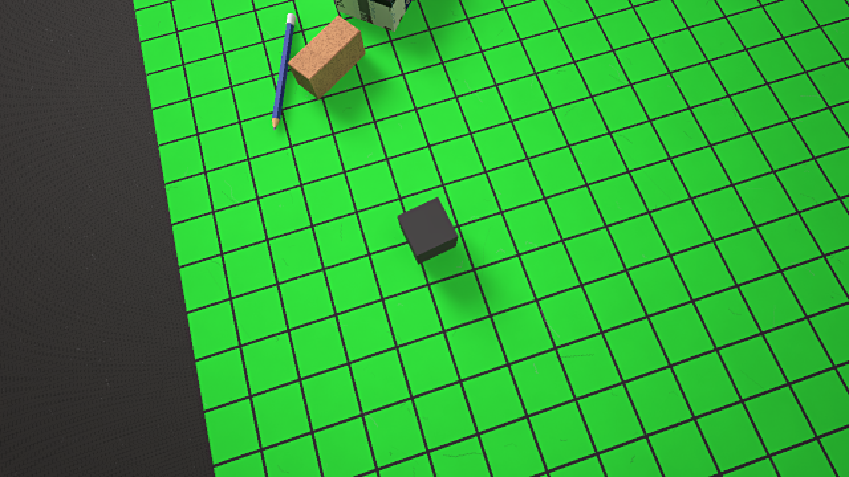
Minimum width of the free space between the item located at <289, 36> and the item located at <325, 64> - 0.4 inches
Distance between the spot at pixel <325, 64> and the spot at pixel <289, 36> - 2.7 inches
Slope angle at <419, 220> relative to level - 0 degrees
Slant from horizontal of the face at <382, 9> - 90 degrees
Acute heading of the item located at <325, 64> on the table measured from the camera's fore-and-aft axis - 44 degrees
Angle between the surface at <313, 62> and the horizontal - 1 degree
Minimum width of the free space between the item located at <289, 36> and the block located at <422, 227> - 5.7 inches
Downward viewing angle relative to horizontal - 76 degrees
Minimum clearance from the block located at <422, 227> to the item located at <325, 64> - 5.7 inches
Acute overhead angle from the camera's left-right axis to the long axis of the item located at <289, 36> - 87 degrees
